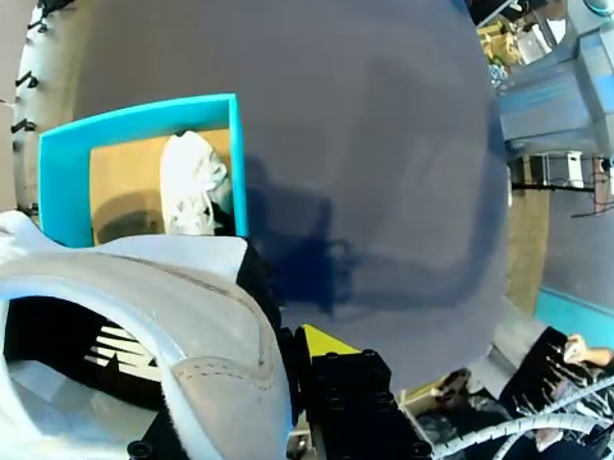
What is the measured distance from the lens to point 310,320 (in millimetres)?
480

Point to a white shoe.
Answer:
[104, 331]

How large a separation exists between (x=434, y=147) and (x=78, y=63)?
30.19 inches

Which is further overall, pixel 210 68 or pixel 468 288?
pixel 468 288

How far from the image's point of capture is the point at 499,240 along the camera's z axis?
0.56 meters

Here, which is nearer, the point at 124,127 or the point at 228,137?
the point at 124,127

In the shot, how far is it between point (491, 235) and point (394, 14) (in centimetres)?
56.7

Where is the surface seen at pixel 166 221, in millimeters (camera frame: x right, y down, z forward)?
(-189, -11, 333)

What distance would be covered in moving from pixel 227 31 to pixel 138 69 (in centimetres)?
18.1

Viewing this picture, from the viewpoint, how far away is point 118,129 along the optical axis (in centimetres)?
30.0

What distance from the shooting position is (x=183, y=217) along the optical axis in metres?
0.32

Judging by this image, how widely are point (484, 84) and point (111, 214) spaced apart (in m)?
0.88

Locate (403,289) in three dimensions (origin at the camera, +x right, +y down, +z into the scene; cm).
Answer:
(19.6, 12.0, 51.4)

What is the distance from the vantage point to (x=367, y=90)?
17.83 inches

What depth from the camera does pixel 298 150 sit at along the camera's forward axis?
1.445ft

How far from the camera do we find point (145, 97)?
37.3 centimetres

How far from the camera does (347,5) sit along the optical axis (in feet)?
1.39

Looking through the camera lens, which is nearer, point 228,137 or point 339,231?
point 228,137
